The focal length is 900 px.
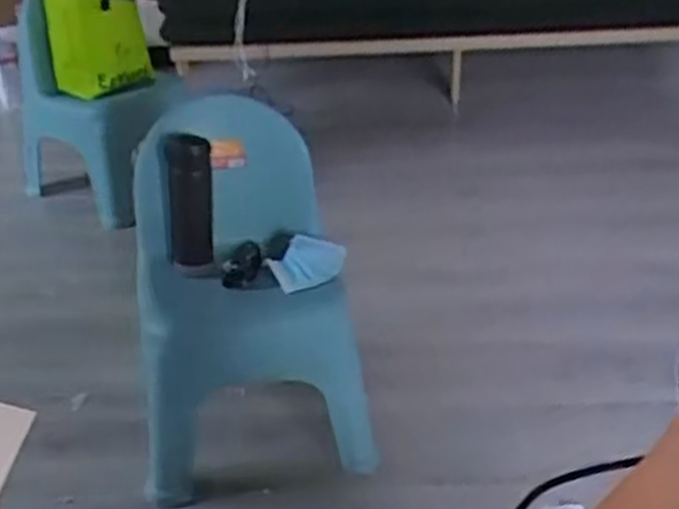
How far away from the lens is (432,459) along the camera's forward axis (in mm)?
1686

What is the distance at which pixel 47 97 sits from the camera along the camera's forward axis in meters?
2.56

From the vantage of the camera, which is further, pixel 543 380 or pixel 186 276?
pixel 543 380

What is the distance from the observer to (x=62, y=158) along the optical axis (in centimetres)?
269.2

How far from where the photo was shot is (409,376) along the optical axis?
72.42 inches

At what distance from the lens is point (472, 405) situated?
1.83m

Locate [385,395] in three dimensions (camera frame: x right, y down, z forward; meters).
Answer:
(0.089, 0.276, 1.761)

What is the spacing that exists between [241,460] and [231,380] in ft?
0.55

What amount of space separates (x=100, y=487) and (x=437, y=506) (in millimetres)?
598

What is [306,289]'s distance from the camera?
155.3 centimetres

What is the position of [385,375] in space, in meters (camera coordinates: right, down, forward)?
(0.092, 0.244, 1.810)

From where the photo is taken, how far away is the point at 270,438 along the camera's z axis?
1.62 meters

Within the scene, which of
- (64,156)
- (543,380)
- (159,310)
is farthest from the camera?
(64,156)

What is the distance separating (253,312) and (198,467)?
0.981ft

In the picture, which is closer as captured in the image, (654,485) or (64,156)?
(654,485)

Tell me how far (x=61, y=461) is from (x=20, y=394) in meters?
0.40

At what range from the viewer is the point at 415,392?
180.6 cm

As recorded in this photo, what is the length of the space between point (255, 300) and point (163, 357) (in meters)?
0.18

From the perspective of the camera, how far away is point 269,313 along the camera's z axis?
1520 mm

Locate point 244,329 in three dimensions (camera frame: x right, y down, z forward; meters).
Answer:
(-0.161, 0.128, 1.512)

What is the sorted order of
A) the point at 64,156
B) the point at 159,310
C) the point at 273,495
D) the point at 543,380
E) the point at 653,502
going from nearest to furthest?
the point at 653,502 → the point at 159,310 → the point at 273,495 → the point at 543,380 → the point at 64,156

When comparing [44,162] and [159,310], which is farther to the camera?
[44,162]

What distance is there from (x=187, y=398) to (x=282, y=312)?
0.714 feet
